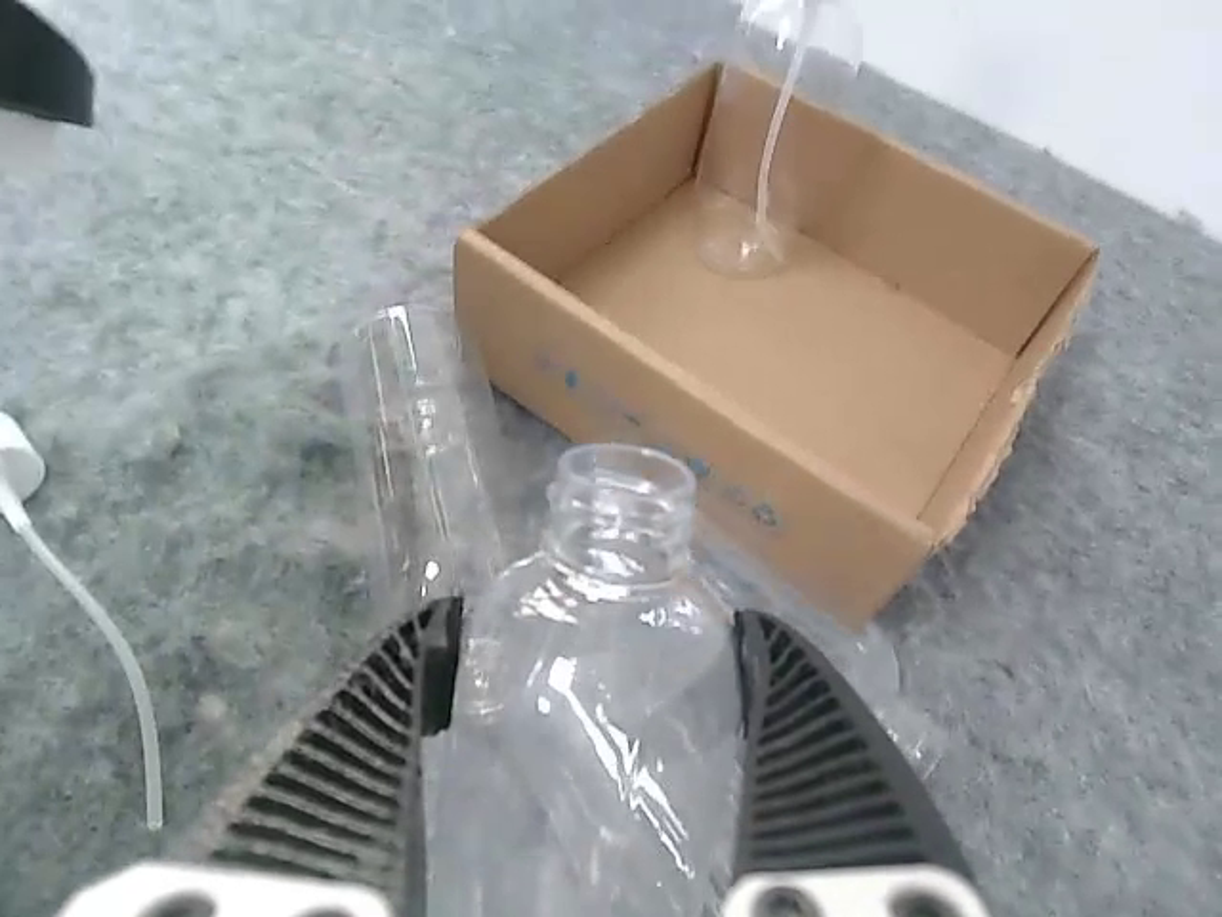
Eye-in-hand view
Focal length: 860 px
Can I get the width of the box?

roughly 193 mm

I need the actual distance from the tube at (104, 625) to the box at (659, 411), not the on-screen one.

roughly 174 mm

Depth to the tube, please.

roughly 242 mm

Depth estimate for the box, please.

roughly 283 mm

